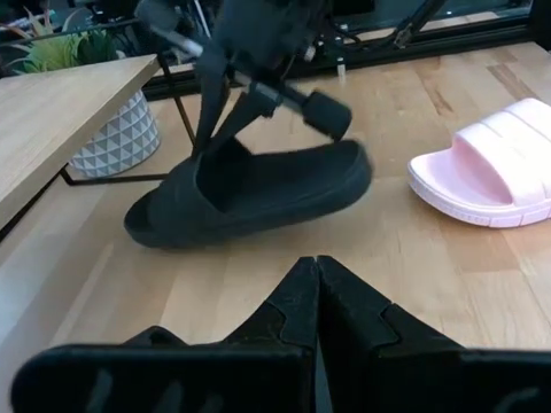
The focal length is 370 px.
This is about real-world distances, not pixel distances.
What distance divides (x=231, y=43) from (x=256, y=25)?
2.4 centimetres

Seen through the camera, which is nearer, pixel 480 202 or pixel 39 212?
pixel 480 202

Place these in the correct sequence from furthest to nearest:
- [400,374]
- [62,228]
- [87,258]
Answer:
[62,228] → [87,258] → [400,374]

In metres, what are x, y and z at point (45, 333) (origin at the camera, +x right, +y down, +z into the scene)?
(-0.197, 0.109, 0.318)

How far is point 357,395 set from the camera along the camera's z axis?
0.218 ft

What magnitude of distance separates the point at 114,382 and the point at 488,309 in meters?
0.28

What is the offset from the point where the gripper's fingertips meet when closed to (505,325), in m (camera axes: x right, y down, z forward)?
(0.141, 0.059, 0.133)

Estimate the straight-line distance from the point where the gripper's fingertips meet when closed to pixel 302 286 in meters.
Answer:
0.03

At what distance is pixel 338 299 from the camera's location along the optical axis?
77 mm

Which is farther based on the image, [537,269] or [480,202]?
[480,202]

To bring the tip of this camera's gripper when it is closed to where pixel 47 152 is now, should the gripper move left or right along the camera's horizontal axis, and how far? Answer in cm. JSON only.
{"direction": "left", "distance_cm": 16.0}

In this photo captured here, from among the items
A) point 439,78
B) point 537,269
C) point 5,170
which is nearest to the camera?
point 5,170

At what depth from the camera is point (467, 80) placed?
20.19 inches

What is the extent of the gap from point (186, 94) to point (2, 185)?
493 millimetres

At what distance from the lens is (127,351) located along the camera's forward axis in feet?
0.12

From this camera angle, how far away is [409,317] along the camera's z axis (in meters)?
0.07

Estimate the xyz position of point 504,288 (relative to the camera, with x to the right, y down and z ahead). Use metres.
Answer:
(0.166, 0.059, 0.263)

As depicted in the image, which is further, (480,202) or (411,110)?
(411,110)

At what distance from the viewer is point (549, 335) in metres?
0.23

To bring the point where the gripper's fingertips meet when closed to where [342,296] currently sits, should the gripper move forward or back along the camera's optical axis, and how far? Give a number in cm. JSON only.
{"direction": "back", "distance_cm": 3.2}

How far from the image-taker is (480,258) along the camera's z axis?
28.6 cm

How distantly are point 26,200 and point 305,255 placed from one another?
20.8 centimetres

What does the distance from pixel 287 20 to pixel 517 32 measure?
489mm

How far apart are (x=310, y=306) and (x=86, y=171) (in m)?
0.50

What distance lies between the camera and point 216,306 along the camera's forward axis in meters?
0.30

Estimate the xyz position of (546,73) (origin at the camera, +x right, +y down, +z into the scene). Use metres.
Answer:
(0.362, -0.177, 0.485)

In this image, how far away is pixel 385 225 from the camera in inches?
13.14
